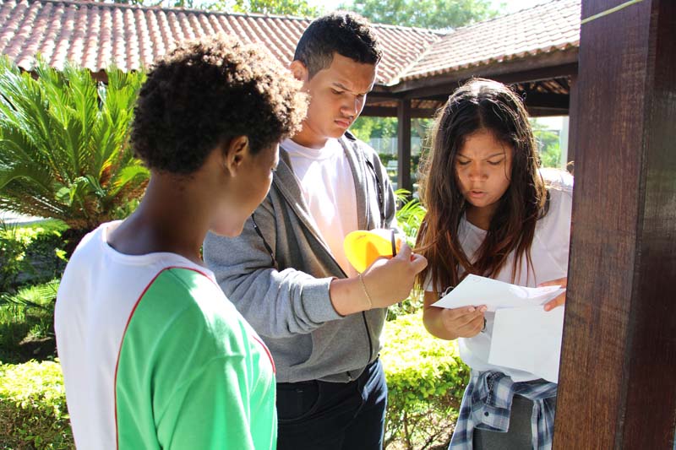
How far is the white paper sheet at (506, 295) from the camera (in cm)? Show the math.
Endpoints: (432, 305), (564, 288)
Physical size ≈ 33.8 cm
Size in pixels = √((564 - 432)² + (305 - 288)²) = 133 px
Focal length ≈ 540 px
Depth = focal length · physical size / size in pixels = 540 · 33.8 / 133 = 137.2 cm
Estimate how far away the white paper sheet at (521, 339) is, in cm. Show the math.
Endpoints: (534, 305), (535, 378)
Physical size ≈ 20.1 cm
Size in pixels = √((535 - 534)² + (378 - 305)²) = 73 px
Depth = focal length · physical size / size in pixels = 540 · 20.1 / 73 = 148.7 cm
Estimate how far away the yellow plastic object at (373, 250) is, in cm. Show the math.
Endpoints: (343, 241), (402, 241)
Physical size ≈ 16.2 cm
Size in pixels = 402 - 343 = 59 px
Depth = focal length · physical size / size in pixels = 540 · 16.2 / 59 = 148.3 cm
